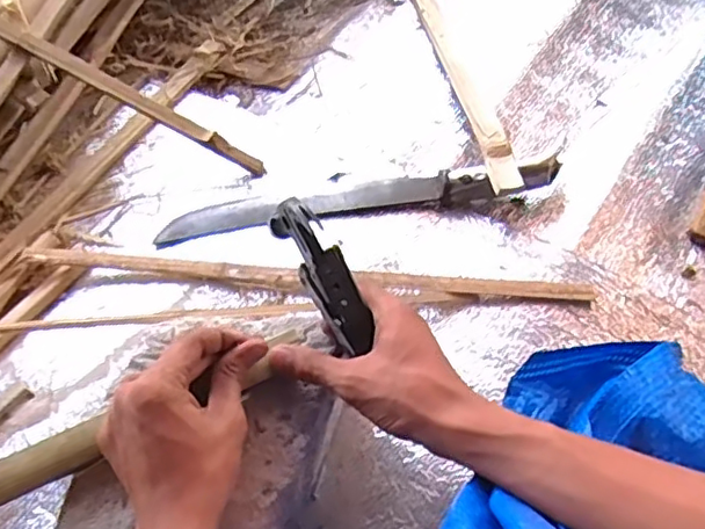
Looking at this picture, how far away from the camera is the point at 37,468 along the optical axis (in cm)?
41.6

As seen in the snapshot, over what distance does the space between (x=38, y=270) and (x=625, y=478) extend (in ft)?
1.75

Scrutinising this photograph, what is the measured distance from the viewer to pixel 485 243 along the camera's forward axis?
0.63m

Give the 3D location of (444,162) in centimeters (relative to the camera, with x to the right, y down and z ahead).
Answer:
(9.2, -10.2, 68.7)

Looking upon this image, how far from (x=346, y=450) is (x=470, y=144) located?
0.33 m

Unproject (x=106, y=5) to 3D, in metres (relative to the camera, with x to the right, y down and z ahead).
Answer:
(-0.277, -0.291, 0.770)

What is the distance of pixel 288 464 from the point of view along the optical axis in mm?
447

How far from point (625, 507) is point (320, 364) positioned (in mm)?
194

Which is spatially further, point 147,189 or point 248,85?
point 248,85

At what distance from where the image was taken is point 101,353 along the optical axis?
1.926 ft

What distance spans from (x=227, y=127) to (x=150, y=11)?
0.21m

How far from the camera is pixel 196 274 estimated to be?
61.4 centimetres

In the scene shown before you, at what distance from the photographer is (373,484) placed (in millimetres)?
518

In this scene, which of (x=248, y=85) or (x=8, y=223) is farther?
(x=248, y=85)

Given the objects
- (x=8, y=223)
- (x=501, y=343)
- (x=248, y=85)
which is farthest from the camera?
(x=248, y=85)

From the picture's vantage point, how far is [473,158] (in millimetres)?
683

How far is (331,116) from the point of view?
725 mm

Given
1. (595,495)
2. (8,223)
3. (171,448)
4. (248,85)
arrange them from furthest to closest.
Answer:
1. (248,85)
2. (8,223)
3. (171,448)
4. (595,495)

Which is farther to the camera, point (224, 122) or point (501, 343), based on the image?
point (224, 122)

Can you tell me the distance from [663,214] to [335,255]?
357 mm

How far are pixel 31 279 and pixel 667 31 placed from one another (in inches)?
28.54

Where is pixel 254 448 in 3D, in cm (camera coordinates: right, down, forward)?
(-6.5, 12.1, 45.2)

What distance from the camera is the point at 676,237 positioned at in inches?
24.77
